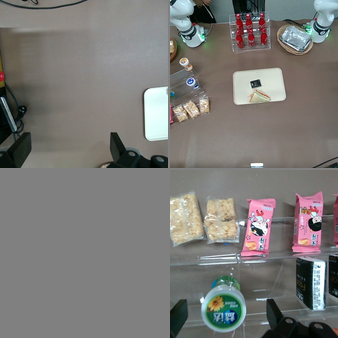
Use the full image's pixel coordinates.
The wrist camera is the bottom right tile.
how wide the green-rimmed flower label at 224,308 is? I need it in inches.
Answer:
1.7in, roughly.
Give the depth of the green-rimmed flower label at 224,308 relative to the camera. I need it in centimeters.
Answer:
Looks like 16.3cm.
